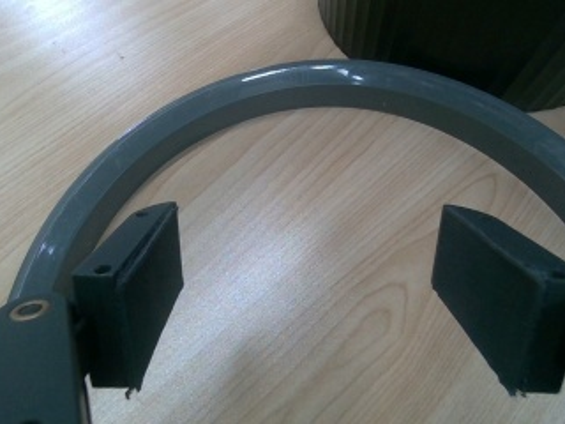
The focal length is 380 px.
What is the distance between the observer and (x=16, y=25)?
9.81 inches

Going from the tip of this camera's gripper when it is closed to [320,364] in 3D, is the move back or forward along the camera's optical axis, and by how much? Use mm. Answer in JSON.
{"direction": "forward", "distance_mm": 37}

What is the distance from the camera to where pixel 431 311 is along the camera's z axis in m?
0.160

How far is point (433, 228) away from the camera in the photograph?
17.7 centimetres

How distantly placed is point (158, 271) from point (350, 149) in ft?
0.444

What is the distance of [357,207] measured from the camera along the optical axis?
0.600ft

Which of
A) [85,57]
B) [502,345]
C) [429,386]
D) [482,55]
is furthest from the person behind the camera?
[85,57]

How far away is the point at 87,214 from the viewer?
16.8cm

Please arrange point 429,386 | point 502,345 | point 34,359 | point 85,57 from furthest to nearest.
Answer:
point 85,57
point 429,386
point 502,345
point 34,359

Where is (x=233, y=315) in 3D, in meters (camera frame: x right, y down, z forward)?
(-0.020, 0.043, 0.159)

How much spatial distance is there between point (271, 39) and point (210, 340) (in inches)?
7.20

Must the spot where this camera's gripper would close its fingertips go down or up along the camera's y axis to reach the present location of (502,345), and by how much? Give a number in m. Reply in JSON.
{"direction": "down", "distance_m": 0.020}

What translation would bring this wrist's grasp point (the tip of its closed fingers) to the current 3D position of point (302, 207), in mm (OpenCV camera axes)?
(2, -8, 70)

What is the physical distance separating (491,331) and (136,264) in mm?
75

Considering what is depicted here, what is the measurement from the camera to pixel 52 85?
22.3cm

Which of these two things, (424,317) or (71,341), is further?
(424,317)

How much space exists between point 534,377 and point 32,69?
11.07 inches

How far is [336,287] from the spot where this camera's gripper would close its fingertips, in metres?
0.060

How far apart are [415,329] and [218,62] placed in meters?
0.182

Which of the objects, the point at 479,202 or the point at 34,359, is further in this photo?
the point at 479,202

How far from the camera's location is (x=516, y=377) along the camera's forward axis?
7.3 centimetres

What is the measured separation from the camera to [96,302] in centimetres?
7.1

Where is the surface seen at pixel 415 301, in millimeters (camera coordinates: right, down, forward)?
(56, 37, 161)

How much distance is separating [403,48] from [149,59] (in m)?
0.149

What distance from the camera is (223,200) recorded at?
0.185 meters

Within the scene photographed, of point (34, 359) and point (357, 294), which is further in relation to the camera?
point (357, 294)

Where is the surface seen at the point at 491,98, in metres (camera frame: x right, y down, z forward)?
(0.103, -0.056, 0.189)
